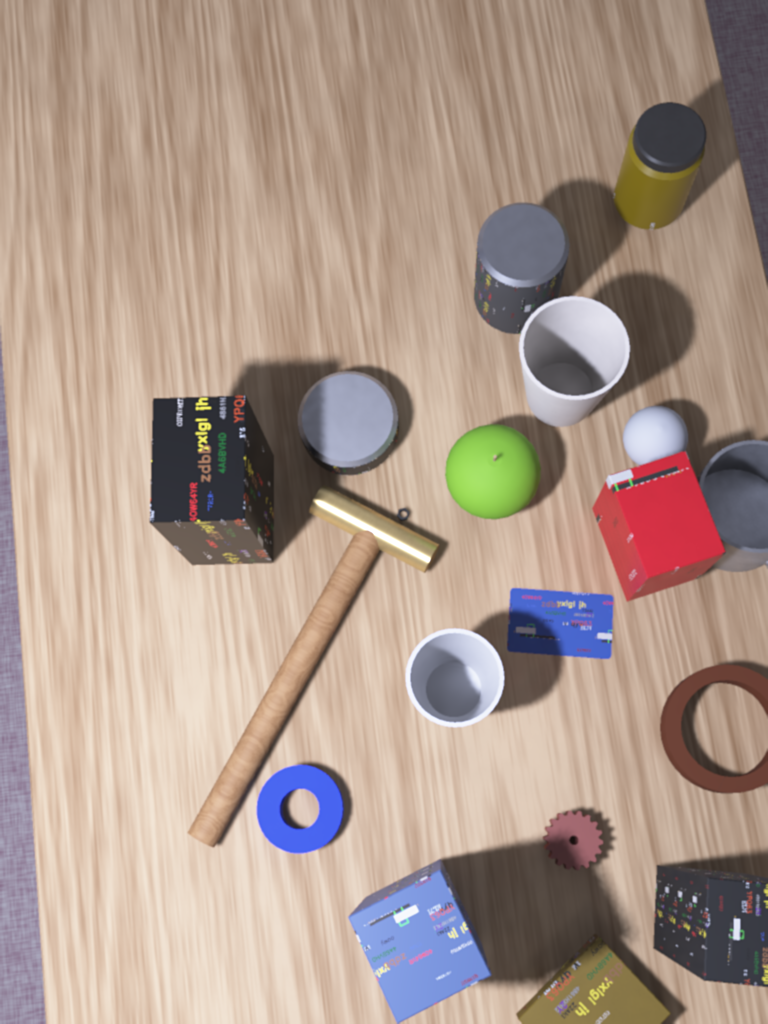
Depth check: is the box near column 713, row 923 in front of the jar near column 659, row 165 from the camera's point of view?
yep

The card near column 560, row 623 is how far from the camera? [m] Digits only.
1.049

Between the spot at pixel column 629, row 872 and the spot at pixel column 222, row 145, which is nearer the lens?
spot at pixel column 629, row 872

